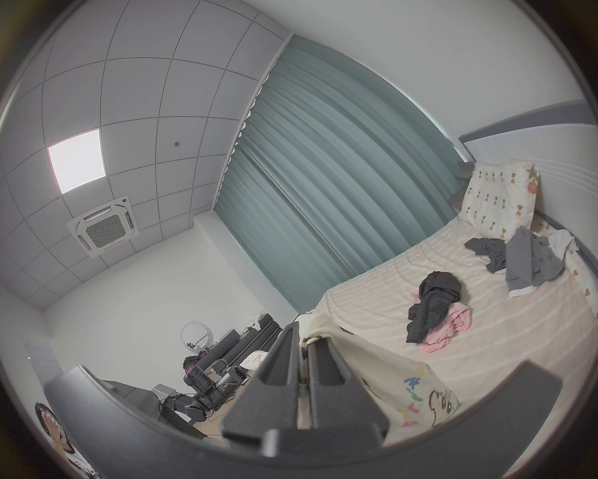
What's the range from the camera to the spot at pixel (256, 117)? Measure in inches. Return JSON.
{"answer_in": 72}

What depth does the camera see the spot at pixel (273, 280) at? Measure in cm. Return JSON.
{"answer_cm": 301}

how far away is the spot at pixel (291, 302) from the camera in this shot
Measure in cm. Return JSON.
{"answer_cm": 297}

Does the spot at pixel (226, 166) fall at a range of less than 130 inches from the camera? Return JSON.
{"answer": true}

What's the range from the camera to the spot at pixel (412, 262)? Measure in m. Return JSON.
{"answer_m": 1.03}

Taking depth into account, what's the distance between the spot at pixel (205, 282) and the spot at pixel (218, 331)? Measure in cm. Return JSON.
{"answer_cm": 92}

